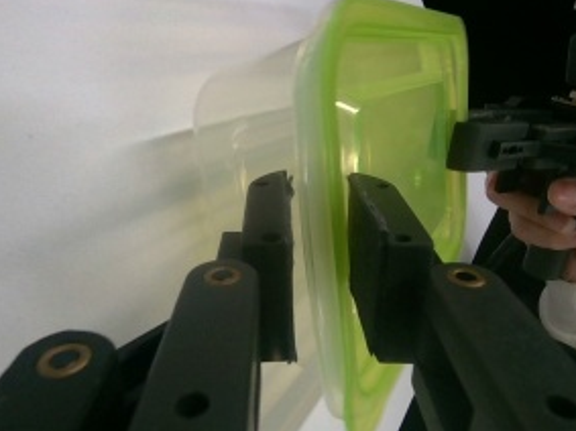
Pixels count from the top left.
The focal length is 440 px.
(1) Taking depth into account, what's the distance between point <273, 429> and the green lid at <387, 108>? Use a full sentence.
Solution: Point <273, 429> and the green lid at <387, 108> sit about 13.1cm from each other.
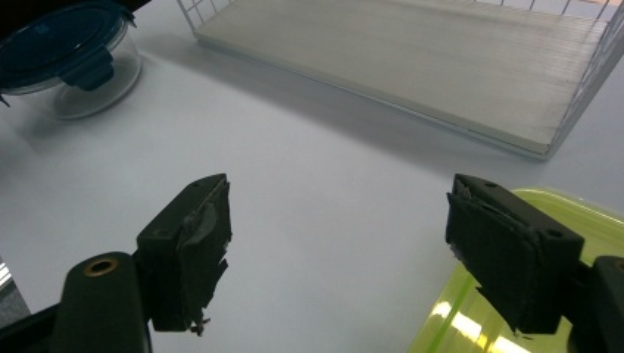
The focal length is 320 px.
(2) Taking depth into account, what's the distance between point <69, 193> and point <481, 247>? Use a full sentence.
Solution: Point <69, 193> and point <481, 247> sit about 33.6cm from each other.
